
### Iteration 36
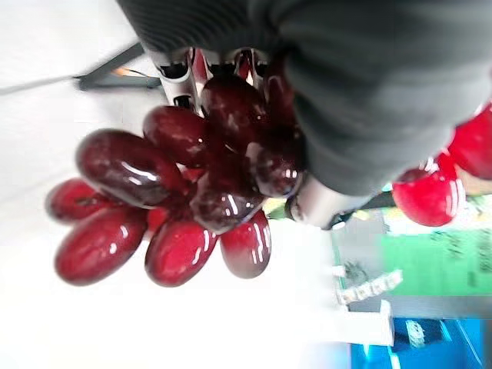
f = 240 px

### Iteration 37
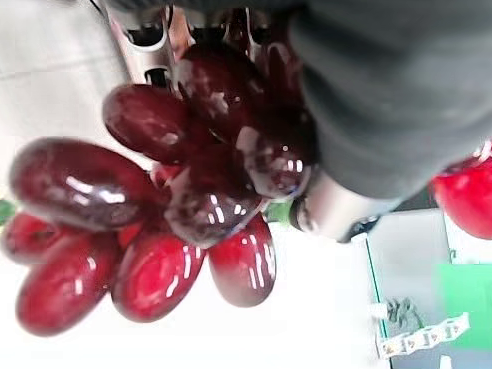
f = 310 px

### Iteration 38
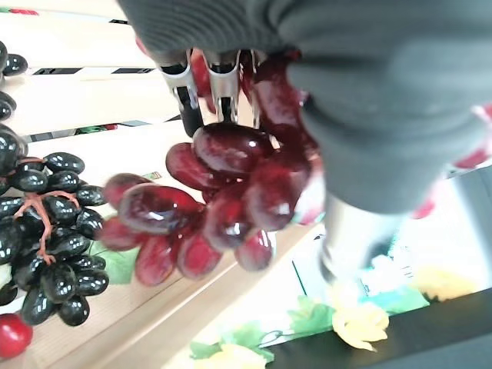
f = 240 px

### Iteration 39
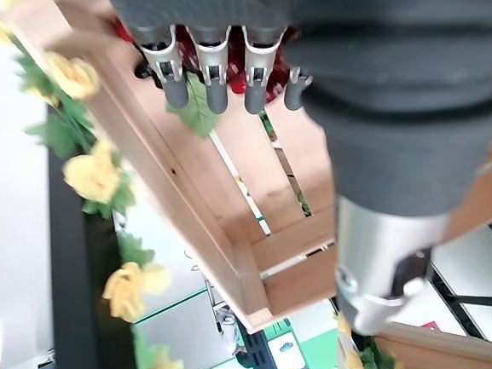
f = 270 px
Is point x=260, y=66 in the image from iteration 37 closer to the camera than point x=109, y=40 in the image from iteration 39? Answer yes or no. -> yes
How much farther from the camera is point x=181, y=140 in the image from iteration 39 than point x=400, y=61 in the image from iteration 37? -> 246 millimetres

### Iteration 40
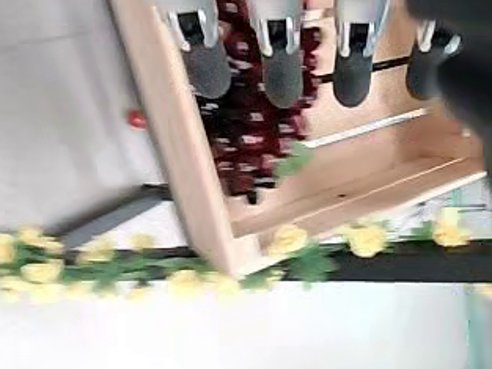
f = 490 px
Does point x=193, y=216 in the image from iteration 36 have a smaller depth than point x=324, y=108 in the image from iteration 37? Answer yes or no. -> no
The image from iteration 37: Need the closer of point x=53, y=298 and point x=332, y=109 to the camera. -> point x=332, y=109
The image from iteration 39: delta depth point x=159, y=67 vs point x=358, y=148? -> 71 millimetres
